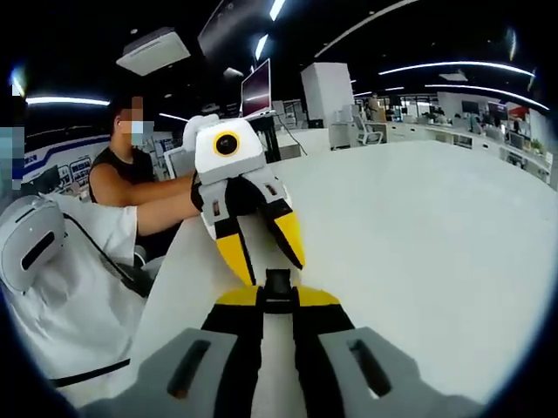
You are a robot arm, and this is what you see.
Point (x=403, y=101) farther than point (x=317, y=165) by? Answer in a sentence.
Point (x=403, y=101) is more remote from the camera than point (x=317, y=165) by 275.5 cm.

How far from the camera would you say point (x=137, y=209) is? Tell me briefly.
Measured from the camera, point (x=137, y=209) is 31.1 cm away.

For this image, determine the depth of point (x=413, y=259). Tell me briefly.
The photo places point (x=413, y=259) at a depth of 12.1 cm.

